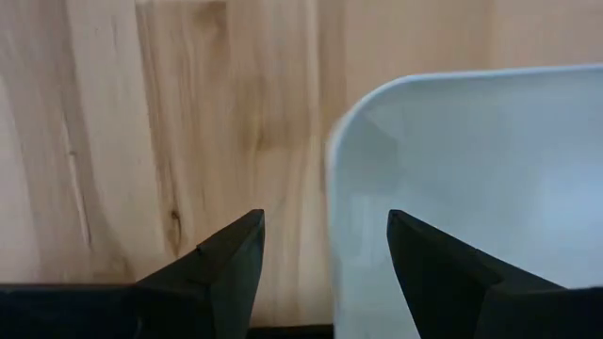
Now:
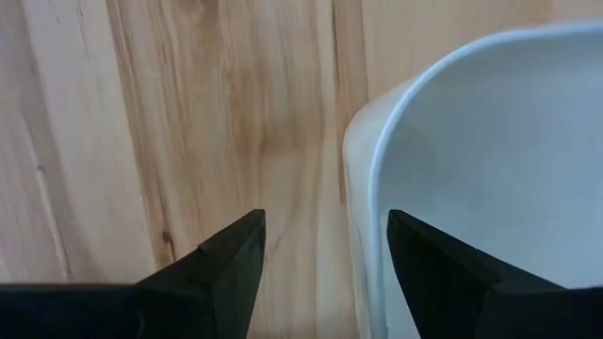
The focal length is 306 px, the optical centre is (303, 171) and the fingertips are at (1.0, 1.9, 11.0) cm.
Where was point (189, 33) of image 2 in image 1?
[204, 48]
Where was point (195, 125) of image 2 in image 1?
[204, 124]
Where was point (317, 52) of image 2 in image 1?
[306, 67]
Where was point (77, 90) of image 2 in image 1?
[108, 89]
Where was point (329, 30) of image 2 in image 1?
[315, 50]
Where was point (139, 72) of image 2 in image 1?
[160, 76]
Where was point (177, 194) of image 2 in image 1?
[186, 180]
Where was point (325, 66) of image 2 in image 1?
[311, 78]
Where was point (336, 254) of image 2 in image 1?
[316, 234]
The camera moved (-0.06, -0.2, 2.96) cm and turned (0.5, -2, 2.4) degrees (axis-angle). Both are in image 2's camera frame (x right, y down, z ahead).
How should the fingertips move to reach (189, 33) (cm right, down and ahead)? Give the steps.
Same point in image 1: (204, 48)
Lens distortion: small
Corrected for the turn = (204, 48) rotated by (-0.5, 2, -2.4) degrees = (211, 56)
Parallax in y = 56 − 33 = 23 px
Pixels from centre = 56 − 171 = -115 px
Depth = (focal length × move down − pixels from centre × move ahead) / parallax = (306 × (-0.2) − (-115) × 2.96) / 23 = (-61.2 − (-340.4)) / 23 = 279.2 / 23 = 12.1 cm
Right of the camera = (x − centre x) × depth / focal length = (189 − 303) × 12.1 / 306 = -4.5 cm
Down from the camera = (y − centre y) × depth / focal length = (33 − 171) × 12.1 / 306 = -5.5 cm
Offset = (right, down, depth) − fingertips = (-4.5, -5.5, 12.1) − (1.0, 1.9, 11.0) = (-5.5, -7.4, 1.1) cm
Between the fingers? no
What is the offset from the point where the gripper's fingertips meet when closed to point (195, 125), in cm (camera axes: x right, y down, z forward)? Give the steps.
Same point in image 1: (204, 124)
Lens distortion: small
Corrected for the turn = (204, 124) rotated by (-0.5, 2, -2.4) degrees = (214, 131)
Parallax in x = 214 − 195 = 19 px
Pixels from centre = 214 − 303 = -89 px
Depth = (focal length × move right − pixels from centre × move ahead) / parallax = (306 × (-0.06) − (-89) × 2.96) / 19 = (-18.36 − (-263.44)) / 19 = 245.08 / 19 = 12.9 cm
Right of the camera = (x − centre x) × depth / focal length = (195 − 303) × 12.9 / 306 = -4.6 cm
Down from the camera = (y − centre y) × depth / focal length = (125 − 171) × 12.9 / 306 = -1.9 cm
Offset = (right, down, depth) − fingertips = (-4.6, -1.9, 12.9) − (1.0, 1.9, 11.0) = (-5.6, -3.8, 1.9) cm
Between the fingers? no
